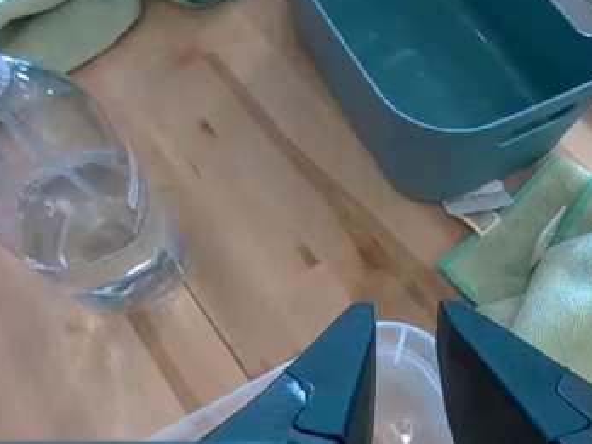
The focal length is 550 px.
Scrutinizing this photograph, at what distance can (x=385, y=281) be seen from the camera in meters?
0.40

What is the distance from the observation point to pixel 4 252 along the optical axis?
0.43 metres

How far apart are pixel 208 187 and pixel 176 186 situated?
2.5 centimetres

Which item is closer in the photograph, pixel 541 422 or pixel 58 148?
pixel 541 422

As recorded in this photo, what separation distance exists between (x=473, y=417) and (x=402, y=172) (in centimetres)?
31.6

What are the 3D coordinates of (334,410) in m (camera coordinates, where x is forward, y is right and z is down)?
(0.063, 0.005, 0.022)

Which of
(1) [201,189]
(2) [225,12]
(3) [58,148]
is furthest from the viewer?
(2) [225,12]

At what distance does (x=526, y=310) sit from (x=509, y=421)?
0.27 meters

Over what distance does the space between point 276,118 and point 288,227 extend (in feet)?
0.33

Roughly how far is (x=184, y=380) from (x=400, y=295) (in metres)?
0.16

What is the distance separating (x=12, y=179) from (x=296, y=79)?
0.910ft

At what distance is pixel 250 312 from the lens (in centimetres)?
39.5

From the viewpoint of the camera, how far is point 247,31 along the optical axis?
20.28 inches

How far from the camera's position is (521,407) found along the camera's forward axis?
6.3cm

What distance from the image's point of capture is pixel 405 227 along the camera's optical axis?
41.3 centimetres

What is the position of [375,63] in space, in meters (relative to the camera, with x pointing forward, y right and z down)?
(0.480, 0.070, -0.137)

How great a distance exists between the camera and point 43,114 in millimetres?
260

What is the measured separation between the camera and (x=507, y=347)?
0.263ft

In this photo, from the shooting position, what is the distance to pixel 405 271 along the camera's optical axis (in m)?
0.40

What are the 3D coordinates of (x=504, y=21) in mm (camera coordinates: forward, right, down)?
(455, 177, -171)

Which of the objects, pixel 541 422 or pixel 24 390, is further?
pixel 24 390

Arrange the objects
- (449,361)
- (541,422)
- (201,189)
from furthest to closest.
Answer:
1. (201,189)
2. (449,361)
3. (541,422)

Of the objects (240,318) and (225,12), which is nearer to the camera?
(240,318)
